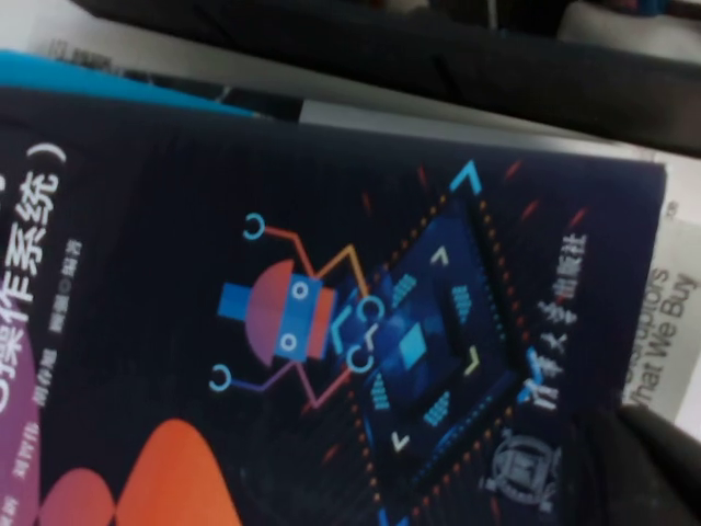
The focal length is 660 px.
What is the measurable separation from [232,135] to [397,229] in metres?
0.051

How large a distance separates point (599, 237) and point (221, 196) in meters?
0.089

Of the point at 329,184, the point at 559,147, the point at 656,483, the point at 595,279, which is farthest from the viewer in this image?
the point at 559,147

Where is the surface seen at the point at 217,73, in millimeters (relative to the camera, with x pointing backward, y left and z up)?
(-233, 45, 71)

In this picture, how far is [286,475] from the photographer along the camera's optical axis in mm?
152

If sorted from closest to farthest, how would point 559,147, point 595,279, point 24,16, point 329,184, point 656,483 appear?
point 656,483, point 595,279, point 329,184, point 559,147, point 24,16

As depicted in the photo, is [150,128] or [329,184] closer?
[329,184]

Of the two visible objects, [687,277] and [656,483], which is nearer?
[656,483]

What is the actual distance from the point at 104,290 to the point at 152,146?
0.040 metres

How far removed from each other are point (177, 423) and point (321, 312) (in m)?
0.047

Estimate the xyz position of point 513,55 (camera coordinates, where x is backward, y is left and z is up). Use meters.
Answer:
(-0.162, -0.040, 0.054)

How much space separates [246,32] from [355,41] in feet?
0.149

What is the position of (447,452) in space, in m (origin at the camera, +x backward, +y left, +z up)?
(-0.139, -0.021, -0.036)

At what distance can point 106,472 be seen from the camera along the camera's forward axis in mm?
170

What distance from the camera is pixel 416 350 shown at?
144mm

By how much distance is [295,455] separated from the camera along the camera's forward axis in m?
0.152

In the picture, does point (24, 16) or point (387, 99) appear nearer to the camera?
point (387, 99)

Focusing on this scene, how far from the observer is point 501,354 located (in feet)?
0.451

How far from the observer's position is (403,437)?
143mm

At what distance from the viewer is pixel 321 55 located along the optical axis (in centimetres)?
20.9

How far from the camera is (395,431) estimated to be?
14.4cm

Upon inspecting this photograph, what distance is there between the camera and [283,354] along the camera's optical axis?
0.156 metres

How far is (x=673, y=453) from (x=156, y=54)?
21.8cm
